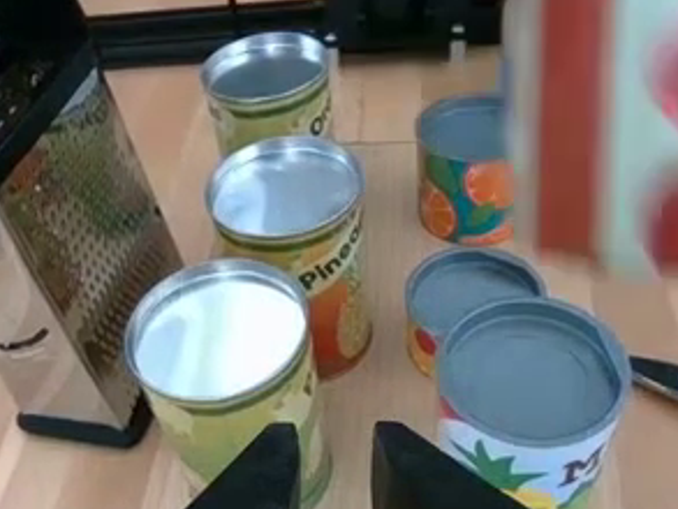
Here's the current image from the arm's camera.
Q1. How far away from the viewer does the surface at (234, 31) sit?
A) 70.9 cm B) 113.3 cm
A1. A

Q2. Quick one: how much further out is the surface at (295, 38) than the surface at (565, 54)?
A) 16.1 cm B) 8.2 cm C) 61.9 cm D) 31.6 cm
A2. D

Q3. Say the depth of the surface at (459, 202).
A) 41.2 cm B) 91.8 cm C) 61.5 cm
A3. A

Q4. Depth comparison between the surface at (466, 82) and the surface at (392, 320): which is farther?
A) the surface at (392, 320) B) the surface at (466, 82)
A4. B

Q5. Would you say the surface at (392, 170) lies more than 30 cm from where the camera is?
A) No B) Yes
A5. B

Q6. how far between the surface at (234, 31) and the surface at (466, 82)
A) 33.7 cm B) 22.2 cm C) 14.7 cm D) 51.1 cm
A6. B

